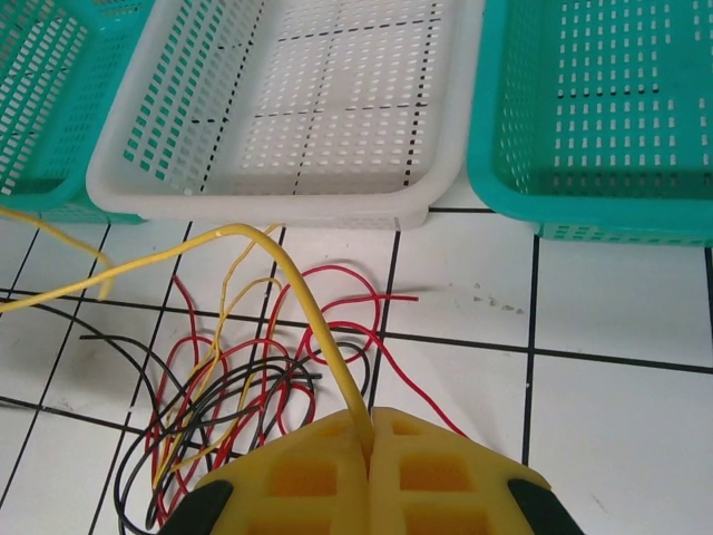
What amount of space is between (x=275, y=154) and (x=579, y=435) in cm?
32.3

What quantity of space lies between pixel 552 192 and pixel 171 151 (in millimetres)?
301

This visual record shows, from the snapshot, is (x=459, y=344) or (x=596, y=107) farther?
(x=596, y=107)

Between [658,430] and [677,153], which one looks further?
[677,153]

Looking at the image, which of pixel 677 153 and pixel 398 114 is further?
pixel 398 114

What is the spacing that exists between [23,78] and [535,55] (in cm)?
54.4

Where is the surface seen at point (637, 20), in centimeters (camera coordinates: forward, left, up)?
(34.0, -22.0, 19.6)

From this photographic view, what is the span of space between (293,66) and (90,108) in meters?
0.264

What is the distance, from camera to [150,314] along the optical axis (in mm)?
384

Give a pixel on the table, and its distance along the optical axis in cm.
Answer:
(624, 368), 26.2 cm

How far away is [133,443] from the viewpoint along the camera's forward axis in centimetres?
34.1

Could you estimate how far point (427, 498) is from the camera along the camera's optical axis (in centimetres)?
5.9

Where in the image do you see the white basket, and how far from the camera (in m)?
(290,184), 0.383 m

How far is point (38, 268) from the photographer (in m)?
0.450

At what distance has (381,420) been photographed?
0.083 m

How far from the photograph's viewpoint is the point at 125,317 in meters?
0.391

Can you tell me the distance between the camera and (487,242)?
0.316m

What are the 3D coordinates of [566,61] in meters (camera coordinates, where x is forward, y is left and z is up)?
(0.345, -0.167, 0.166)

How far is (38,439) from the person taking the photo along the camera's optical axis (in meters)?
0.372
